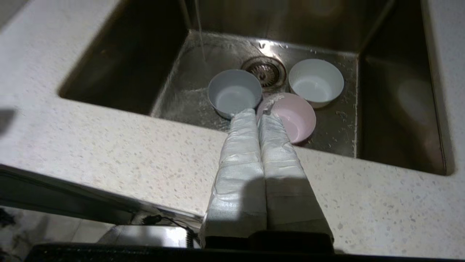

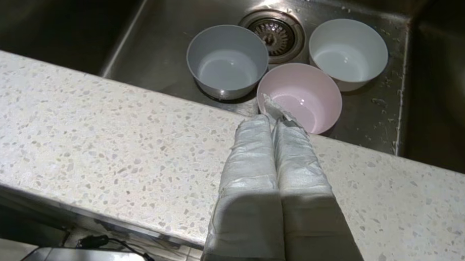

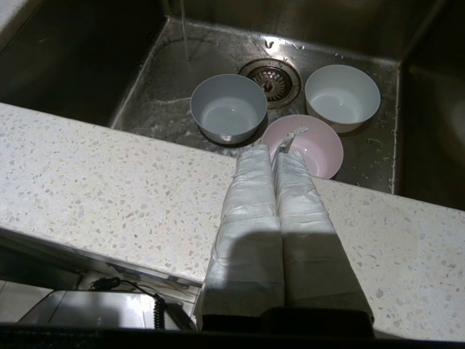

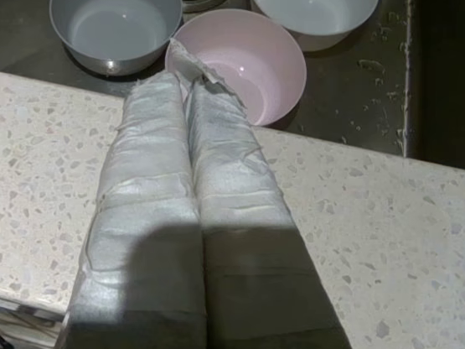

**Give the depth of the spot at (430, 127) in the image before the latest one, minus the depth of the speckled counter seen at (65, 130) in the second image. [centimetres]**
18.8 centimeters

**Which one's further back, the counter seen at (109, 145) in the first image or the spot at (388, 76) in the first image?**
the spot at (388, 76) in the first image

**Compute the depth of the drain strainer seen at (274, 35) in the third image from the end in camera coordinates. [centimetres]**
55.4 centimeters

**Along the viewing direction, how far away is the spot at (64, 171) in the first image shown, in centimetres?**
25.9 centimeters

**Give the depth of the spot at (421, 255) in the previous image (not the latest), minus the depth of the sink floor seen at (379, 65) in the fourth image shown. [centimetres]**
-32.3 centimeters

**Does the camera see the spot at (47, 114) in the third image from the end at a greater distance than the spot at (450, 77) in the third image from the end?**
no

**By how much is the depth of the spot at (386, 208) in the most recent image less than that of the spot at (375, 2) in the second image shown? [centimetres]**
32.6 centimeters

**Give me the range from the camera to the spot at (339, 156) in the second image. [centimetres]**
22.7 centimeters

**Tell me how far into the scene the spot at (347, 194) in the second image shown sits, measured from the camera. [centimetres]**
21.4 centimeters

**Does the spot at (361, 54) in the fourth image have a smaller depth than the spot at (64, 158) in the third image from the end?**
no

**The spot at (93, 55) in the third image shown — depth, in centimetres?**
44.8 centimeters

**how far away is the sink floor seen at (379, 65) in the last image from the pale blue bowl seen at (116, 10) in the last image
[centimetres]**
25.4 centimeters

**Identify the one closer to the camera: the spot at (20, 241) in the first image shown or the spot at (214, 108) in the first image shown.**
the spot at (214, 108) in the first image shown

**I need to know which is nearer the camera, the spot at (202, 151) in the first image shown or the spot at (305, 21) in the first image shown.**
the spot at (202, 151) in the first image shown

